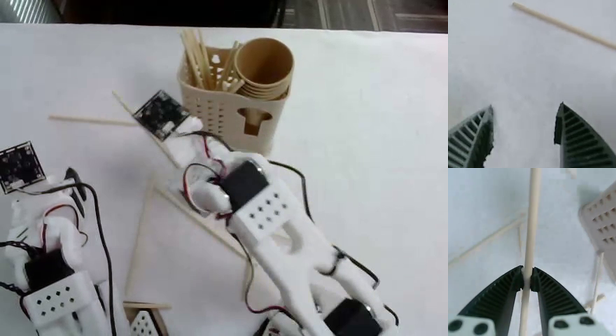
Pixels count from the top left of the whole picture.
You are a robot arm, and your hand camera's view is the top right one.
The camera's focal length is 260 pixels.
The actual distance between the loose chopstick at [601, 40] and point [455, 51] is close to 14.8 cm.
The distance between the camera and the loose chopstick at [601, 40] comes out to 27.0 cm.
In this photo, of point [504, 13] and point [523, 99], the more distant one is point [504, 13].
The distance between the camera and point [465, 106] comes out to 23.5 cm.
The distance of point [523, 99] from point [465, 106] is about 5.2 cm.
